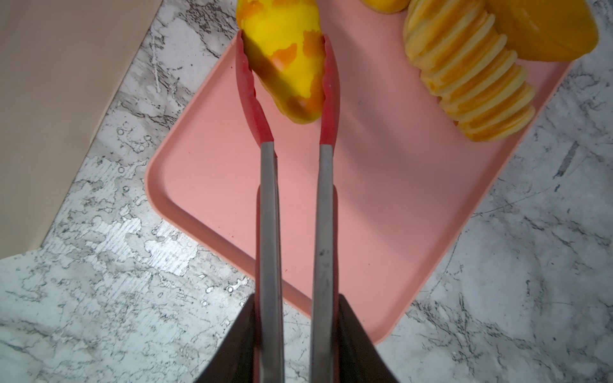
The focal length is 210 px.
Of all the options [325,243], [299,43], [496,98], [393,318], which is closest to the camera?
[325,243]

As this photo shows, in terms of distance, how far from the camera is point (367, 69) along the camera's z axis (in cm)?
20.2

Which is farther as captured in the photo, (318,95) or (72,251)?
(72,251)

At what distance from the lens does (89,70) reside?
0.156 meters

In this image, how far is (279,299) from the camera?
76 mm

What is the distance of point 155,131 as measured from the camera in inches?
7.44

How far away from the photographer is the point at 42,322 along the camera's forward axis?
18.9 centimetres

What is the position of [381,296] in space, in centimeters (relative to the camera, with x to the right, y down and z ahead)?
(8.7, 11.0, 22.2)

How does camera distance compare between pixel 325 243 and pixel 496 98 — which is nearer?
pixel 325 243

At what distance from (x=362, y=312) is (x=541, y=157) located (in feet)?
0.832

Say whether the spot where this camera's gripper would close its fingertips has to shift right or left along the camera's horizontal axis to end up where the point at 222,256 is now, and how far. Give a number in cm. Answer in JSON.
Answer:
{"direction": "left", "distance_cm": 6.4}

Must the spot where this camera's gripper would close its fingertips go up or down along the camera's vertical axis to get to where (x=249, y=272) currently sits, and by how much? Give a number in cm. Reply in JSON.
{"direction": "down", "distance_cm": 2.5}

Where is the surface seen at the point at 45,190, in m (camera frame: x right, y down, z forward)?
(-0.197, 0.005, 0.167)

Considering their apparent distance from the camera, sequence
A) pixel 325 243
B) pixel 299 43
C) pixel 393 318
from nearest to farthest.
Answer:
pixel 325 243, pixel 299 43, pixel 393 318

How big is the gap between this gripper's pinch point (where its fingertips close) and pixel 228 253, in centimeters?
11.9

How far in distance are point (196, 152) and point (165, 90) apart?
57mm

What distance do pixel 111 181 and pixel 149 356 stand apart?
158 millimetres

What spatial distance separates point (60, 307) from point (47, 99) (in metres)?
0.170

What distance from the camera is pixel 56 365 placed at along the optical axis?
0.193 m

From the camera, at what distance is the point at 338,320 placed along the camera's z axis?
77 mm

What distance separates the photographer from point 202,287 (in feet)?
0.667

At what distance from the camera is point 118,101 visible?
184 millimetres

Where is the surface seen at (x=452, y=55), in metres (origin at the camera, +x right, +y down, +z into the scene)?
(0.126, -0.098, 0.174)

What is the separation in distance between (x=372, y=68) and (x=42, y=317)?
0.364 meters

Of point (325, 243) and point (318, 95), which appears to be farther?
point (318, 95)

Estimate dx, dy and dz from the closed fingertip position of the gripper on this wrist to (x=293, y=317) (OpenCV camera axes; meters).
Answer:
(-0.003, 0.076, 0.122)

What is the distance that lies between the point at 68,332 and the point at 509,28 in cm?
46.1
